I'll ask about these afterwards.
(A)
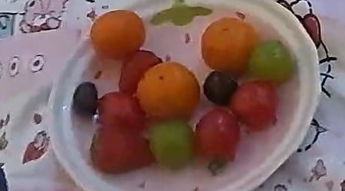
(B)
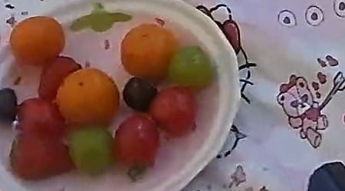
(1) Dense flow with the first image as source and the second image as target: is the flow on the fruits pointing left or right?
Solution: Left
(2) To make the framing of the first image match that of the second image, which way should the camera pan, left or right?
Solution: Right
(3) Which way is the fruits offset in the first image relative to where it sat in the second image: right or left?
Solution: Right
